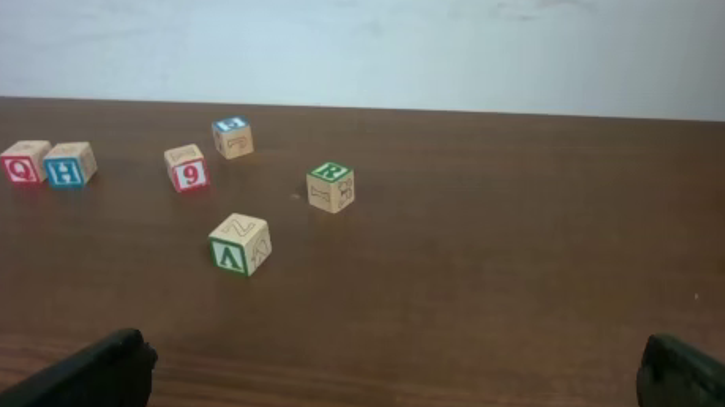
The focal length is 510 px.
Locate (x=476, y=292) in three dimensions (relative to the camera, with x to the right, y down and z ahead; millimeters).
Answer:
(79, 61, 354)

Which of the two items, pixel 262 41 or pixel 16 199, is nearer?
pixel 16 199

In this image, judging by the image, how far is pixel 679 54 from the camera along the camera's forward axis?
53.4 cm

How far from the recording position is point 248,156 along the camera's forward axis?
1.745 ft

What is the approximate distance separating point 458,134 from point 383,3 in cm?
16.8

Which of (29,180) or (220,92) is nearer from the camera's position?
(29,180)

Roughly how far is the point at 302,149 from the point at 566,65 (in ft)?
1.023

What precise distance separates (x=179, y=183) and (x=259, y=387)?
23.8 centimetres

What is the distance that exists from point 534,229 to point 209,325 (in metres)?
0.255

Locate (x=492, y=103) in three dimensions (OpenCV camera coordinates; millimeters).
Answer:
(156, -121, 602)

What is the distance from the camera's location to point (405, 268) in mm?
378

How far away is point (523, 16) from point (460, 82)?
102mm

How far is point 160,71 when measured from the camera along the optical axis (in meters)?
0.643

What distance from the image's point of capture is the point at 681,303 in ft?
1.102

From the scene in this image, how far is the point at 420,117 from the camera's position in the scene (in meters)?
0.602

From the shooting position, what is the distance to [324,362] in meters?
0.310

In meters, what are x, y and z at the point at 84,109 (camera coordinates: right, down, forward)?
(-0.346, -0.118, 0.651)

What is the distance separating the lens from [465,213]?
43.4cm

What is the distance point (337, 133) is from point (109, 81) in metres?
0.315

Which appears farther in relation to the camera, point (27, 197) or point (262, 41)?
point (262, 41)

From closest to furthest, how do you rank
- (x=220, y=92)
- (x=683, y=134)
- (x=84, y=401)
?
(x=84, y=401), (x=683, y=134), (x=220, y=92)

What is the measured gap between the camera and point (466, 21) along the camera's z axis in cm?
55.1

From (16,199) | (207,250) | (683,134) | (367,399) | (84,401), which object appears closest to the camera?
(84,401)
